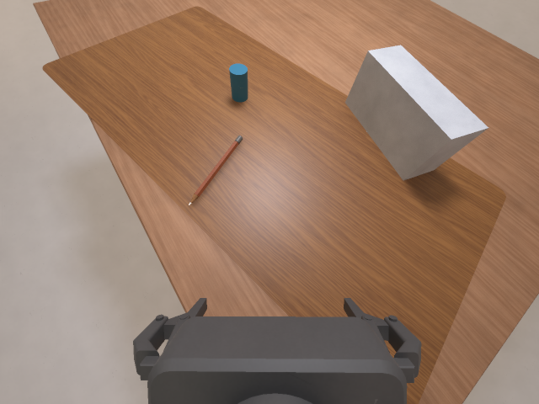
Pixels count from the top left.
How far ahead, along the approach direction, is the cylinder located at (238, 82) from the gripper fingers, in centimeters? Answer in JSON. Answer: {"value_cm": 14.0}
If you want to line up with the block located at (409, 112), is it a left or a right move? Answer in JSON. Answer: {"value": "right"}
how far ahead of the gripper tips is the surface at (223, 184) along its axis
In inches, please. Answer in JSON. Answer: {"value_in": 3.8}
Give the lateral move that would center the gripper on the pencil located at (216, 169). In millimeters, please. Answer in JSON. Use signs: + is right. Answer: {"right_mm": -70}
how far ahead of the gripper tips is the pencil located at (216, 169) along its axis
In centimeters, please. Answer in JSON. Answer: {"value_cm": 9.7}
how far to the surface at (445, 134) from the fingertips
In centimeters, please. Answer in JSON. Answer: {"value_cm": 22.8}
